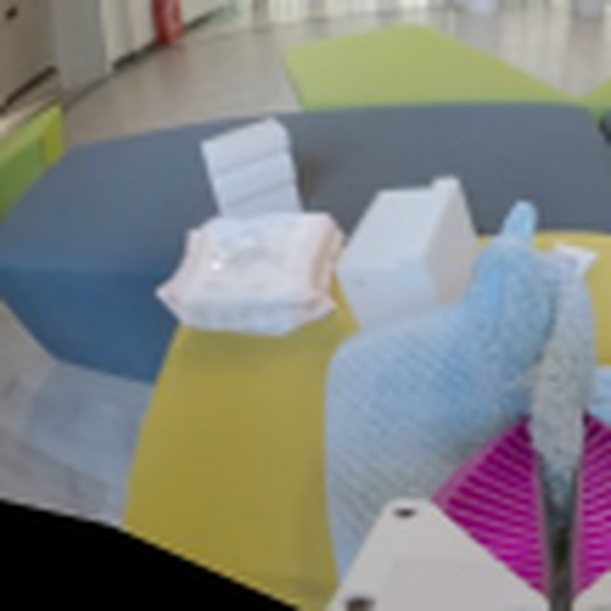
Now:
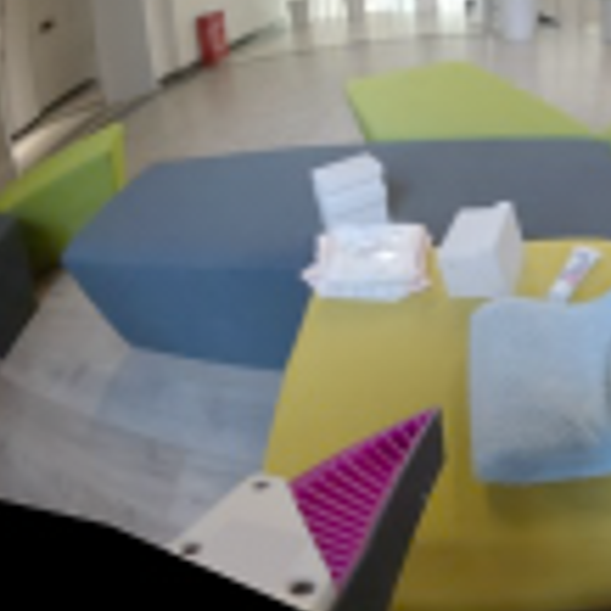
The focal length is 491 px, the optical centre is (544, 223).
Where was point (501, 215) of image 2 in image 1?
[441, 200]
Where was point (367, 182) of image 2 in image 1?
[269, 155]
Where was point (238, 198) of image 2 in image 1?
[140, 184]
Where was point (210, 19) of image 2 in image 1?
out of view
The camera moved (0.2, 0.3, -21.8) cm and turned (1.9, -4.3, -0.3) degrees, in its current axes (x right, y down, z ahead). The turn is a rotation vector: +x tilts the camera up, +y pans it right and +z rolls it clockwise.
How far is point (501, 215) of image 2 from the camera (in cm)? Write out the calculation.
Match in image 1: (441, 200)
Lens distortion: small
With the camera's turn undone = (441, 200) rotated by (-1.9, 4.3, 0.3) degrees = (479, 216)
Shift in x = 479 − 501 = -22 px
Pixels from centre = 479 − 544 = -65 px
Depth = (focal length × move right − pixels from centre × move ahead) / shift = (491 × 0.2 − (-65) × (-21.8)) / (-22) = (98.2 − 1417) / (-22) = -1318.8 / (-22) = 59.9 cm
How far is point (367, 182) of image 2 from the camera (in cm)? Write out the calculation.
Match in image 1: (269, 155)
Lens distortion: too large to triangulate
Depth ≈ 73.6 cm
